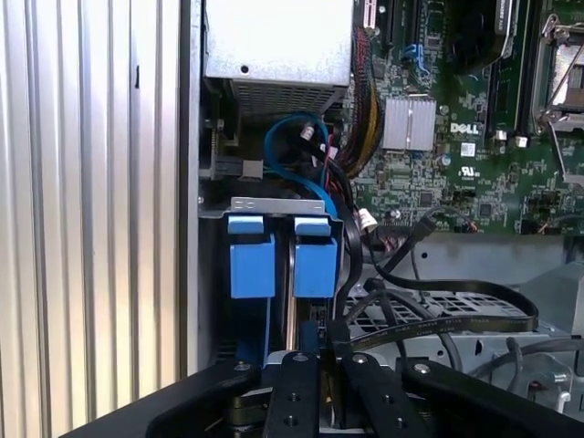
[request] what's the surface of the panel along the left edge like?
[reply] It's corrugated, with ridges running up and down the photo.
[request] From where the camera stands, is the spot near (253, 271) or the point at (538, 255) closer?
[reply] the spot near (253, 271)
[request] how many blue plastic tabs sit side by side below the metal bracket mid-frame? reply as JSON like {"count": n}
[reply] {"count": 2}
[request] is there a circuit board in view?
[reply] Yes, there's a green one at the upper right.
